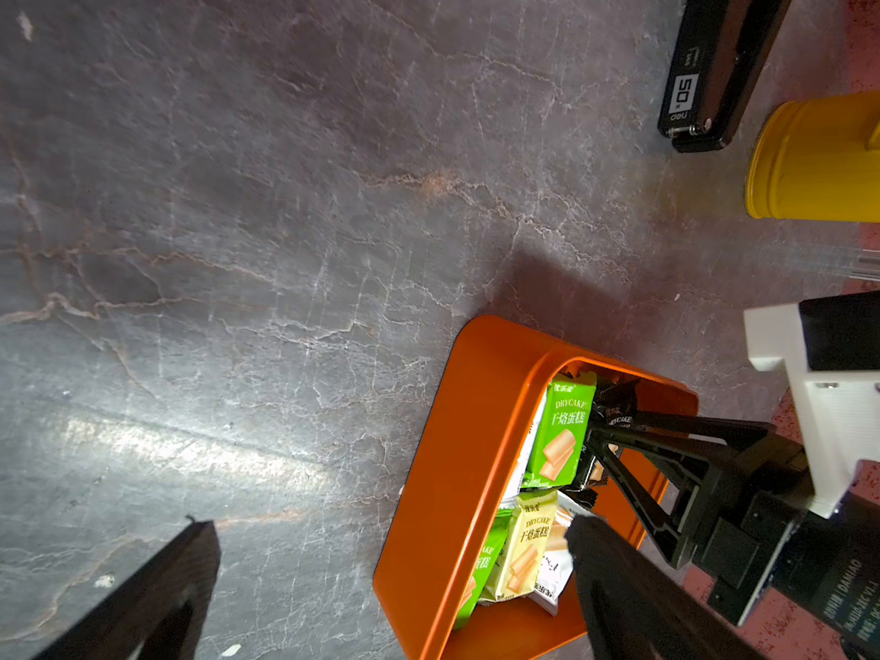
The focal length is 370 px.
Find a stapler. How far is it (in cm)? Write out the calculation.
Position in the image: (715, 73)
Edges: (671, 60), (756, 81)
Size in the image = √((756 − 671)² + (81 − 60)²) = 88 px
Real size ≈ 5.1 cm
Depth = focal length × real size ÷ size in the image = 370 × 5.1 ÷ 88 = 21.4 cm
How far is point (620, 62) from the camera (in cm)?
21.2
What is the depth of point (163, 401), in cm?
14.4
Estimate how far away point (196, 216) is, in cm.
13.2
